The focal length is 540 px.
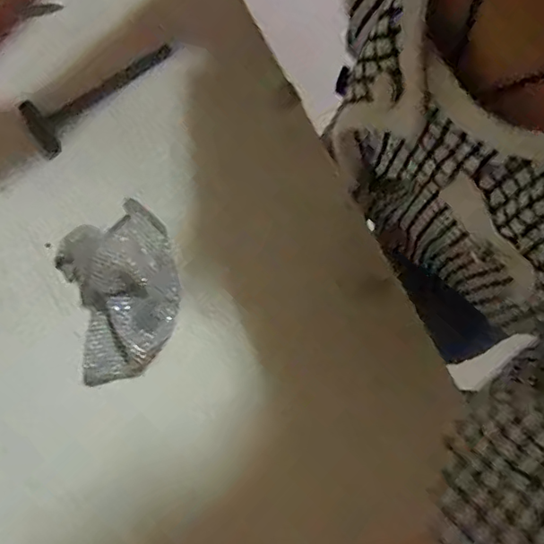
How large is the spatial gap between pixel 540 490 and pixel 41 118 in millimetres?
436

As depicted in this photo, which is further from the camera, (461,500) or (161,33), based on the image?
(161,33)

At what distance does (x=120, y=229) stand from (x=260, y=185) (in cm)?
12.4

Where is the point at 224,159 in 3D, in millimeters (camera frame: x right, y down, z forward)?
(-40, -96, 458)

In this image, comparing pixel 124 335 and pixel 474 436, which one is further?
pixel 124 335

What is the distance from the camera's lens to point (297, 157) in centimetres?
47.0

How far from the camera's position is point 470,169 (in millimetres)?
243

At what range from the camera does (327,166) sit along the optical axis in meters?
0.469

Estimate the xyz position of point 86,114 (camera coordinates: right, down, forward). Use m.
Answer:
(-0.158, -0.135, 0.458)

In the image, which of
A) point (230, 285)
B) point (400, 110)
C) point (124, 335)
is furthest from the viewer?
point (230, 285)

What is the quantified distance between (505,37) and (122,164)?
12.96 inches

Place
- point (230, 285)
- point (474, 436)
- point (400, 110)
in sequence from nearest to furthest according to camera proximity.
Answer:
point (474, 436), point (400, 110), point (230, 285)

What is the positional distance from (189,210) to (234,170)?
5.2 centimetres

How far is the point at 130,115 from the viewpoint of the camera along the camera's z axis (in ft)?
1.519

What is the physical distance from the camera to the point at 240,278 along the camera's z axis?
1.503 ft

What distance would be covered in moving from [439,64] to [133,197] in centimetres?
28.2

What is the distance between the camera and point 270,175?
0.465 meters

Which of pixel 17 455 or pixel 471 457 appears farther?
pixel 17 455

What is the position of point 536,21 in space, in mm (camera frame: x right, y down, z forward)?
(96, -91, 194)

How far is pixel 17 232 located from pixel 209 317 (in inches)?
6.74

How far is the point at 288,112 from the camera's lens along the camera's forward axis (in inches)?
18.56

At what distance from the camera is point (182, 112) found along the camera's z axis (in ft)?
1.512

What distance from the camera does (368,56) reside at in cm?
26.5
